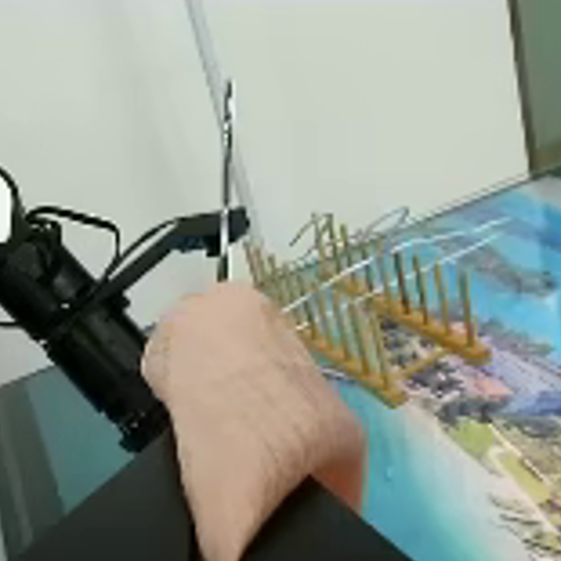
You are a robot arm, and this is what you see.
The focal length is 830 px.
Measured from the camera, pixel (12, 392) is 110 cm away.
The camera is separated from pixel (77, 323) by 57 cm.
The estimated depth of pixel (486, 323) from the camera is 99 cm.
The z-distance from the camera to pixel (443, 27) is 171 cm.
As the crow flies, pixel (486, 323) to pixel (12, 392) is 62 cm.
Pixel (63, 106) is at a depth of 143 cm.
